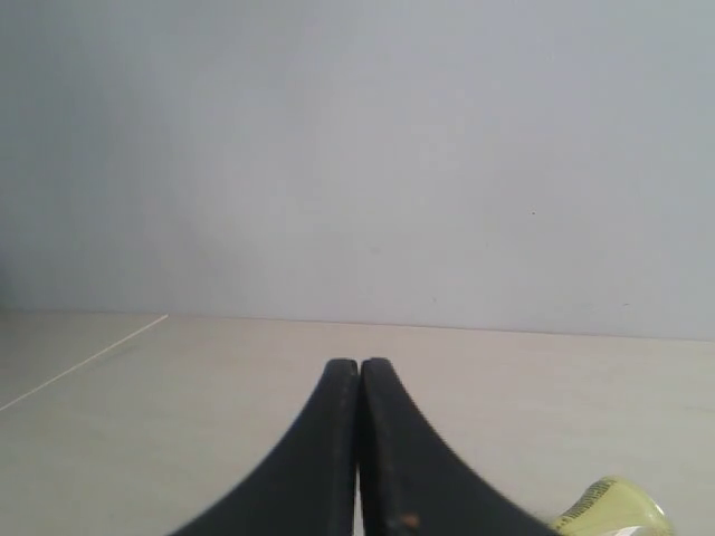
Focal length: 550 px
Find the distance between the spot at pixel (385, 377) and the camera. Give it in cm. Approximately 10.6 centimetres.
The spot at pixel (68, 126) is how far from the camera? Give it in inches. The spot at pixel (68, 126) sits about 40.4 inches away.
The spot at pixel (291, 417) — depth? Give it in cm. Estimated at 66.8 centimetres.
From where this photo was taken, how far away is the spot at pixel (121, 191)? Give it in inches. It's roughly 40.6 inches from the lens.
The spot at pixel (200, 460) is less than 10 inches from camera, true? no
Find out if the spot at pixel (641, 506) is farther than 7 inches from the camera yes
